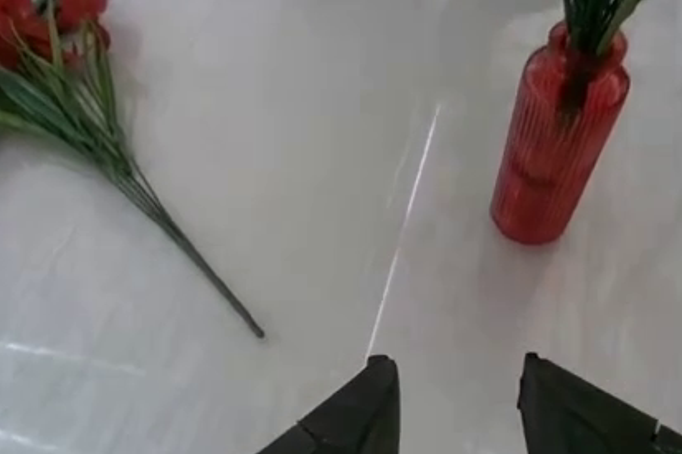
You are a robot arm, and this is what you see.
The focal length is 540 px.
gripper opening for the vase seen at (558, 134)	0.049 m.
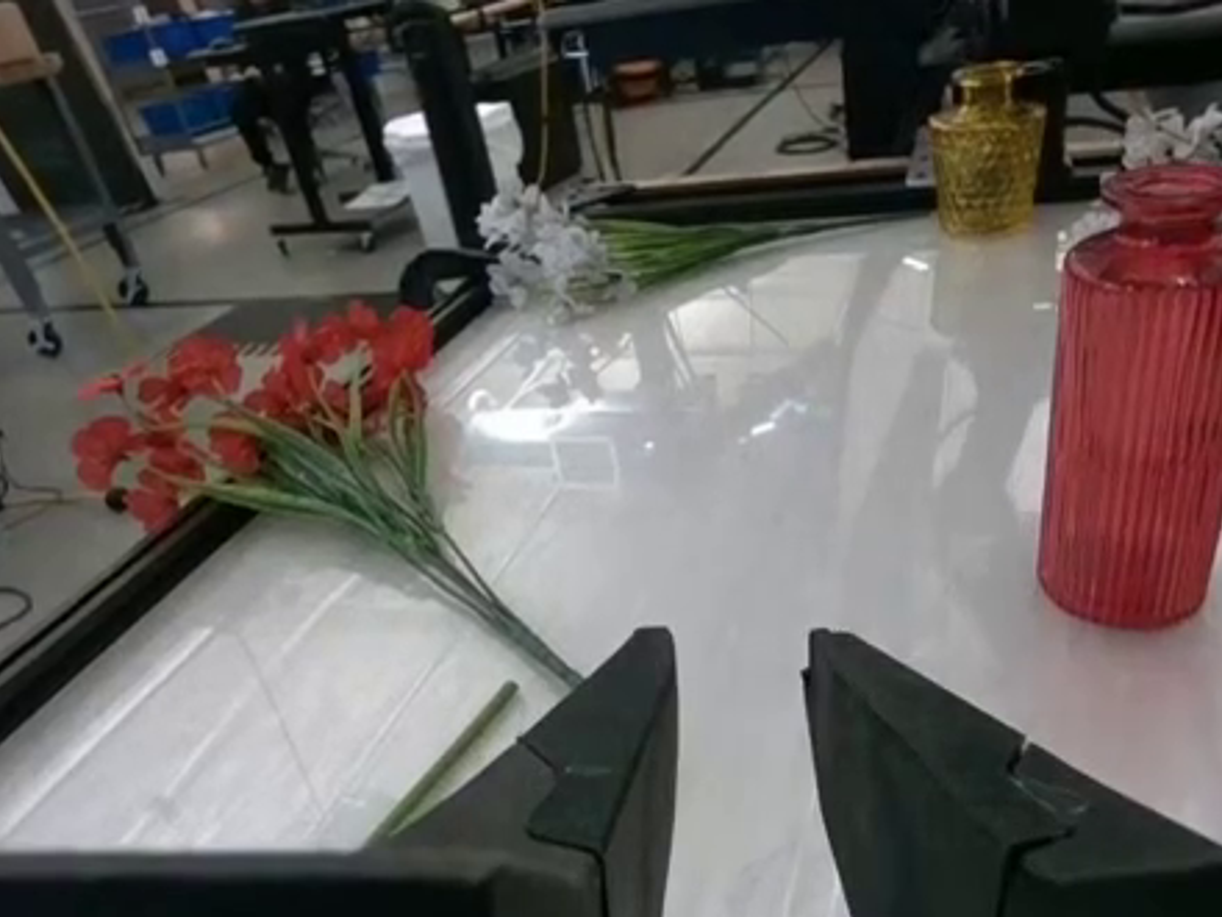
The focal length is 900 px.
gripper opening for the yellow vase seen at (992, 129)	0.068 m.
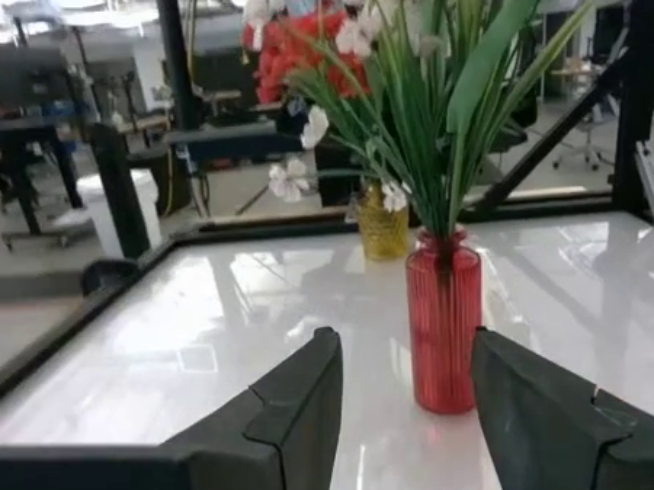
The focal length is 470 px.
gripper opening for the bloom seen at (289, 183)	0.029 m.
